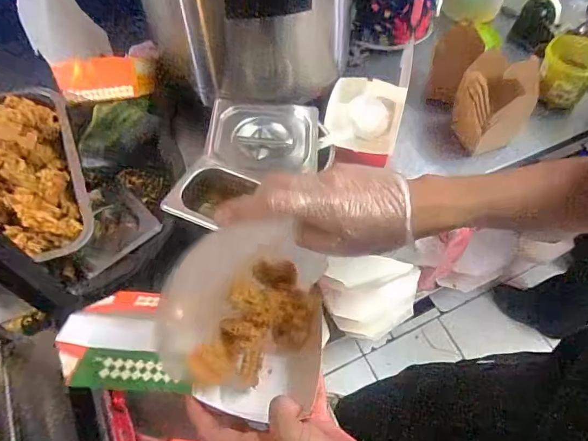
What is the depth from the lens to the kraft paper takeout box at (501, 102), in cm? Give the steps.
Edges: (494, 50), (494, 150)
Real size across the view ≈ 18.7 cm
Size in pixels = 150 − 50 = 100 px
Focal length ≈ 440 px
Distance = focal length × real size / size in pixels = 440 × 18.7 / 100 = 82.3 cm
